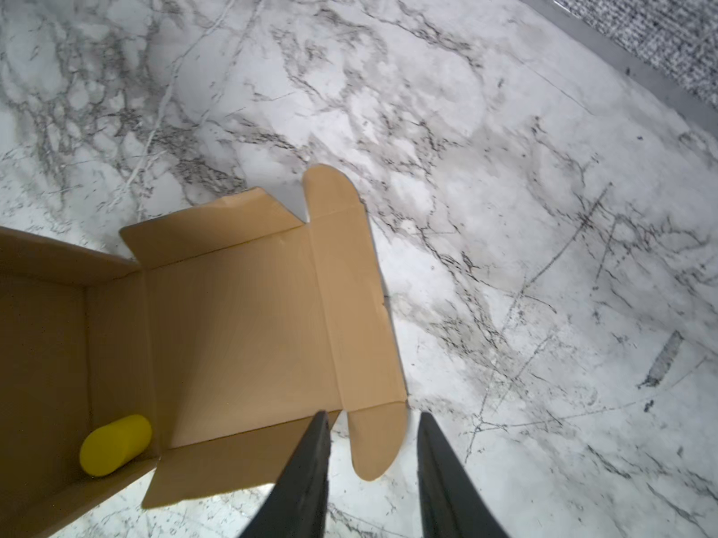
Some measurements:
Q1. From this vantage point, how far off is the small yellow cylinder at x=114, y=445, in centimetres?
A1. I'd estimate 23.8 centimetres.

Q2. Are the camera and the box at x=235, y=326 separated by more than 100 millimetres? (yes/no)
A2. Yes.

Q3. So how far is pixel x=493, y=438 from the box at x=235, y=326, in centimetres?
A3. approx 21.3 centimetres

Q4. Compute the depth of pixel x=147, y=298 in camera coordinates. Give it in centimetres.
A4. Depth: 27.4 centimetres.

